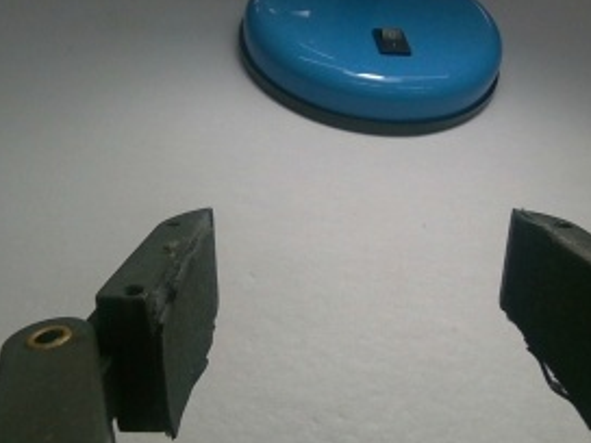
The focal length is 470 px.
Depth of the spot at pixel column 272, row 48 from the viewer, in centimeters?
around 22.6 cm

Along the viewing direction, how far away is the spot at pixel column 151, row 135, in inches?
around 8.3 in

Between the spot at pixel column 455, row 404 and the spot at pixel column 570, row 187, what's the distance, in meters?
around 0.124 m

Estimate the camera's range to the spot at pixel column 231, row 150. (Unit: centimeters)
around 20.7 cm

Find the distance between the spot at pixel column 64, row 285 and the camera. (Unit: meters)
around 0.159 m

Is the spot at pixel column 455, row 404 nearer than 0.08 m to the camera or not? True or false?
false

